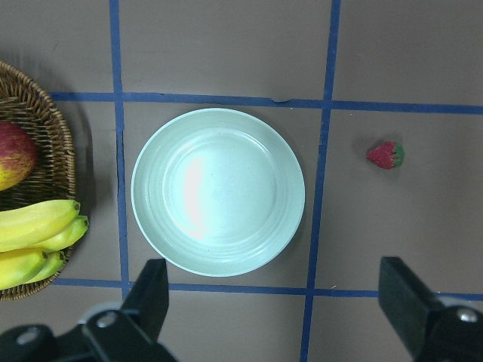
<question>Check the distance from my fingertips to the round pale mint-green plate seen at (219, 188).
1) 265 millimeters
2) 87 millimeters
3) 126 millimeters
4) 183 millimeters</question>
<answer>1</answer>
<question>Camera view: the basket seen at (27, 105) left or right of the gripper?
1) right
2) left</question>
<answer>2</answer>
<question>The basket: how far in front of the fingers, along the direction the hand points?
1) 364 millimeters
2) 251 millimeters</question>
<answer>2</answer>
